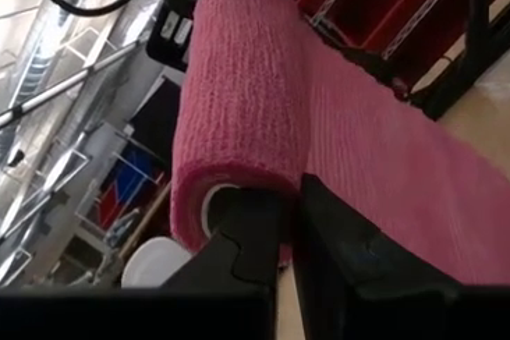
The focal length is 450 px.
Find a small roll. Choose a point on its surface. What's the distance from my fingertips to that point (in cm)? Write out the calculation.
Where the fingertips would meet: at (288, 195), depth: about 11.0 cm
Small roll: at (241, 133), depth: about 10.0 cm
Ahead = object depth - fingertip depth = 10.0 - 11.0 = -1.0 cm
Right of the fingertips: about -1.1 cm
Down from the fingertips: about -1.5 cm
Straight-line distance = sqrt(ahead^2 + right^2 + down^2) = sqrt((-1.0)^2 + (-1.1)^2 + (-1.5)^2) = 2.1 cm
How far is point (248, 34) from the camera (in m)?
0.13
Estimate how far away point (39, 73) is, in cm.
443.0
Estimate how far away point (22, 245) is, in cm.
514.0
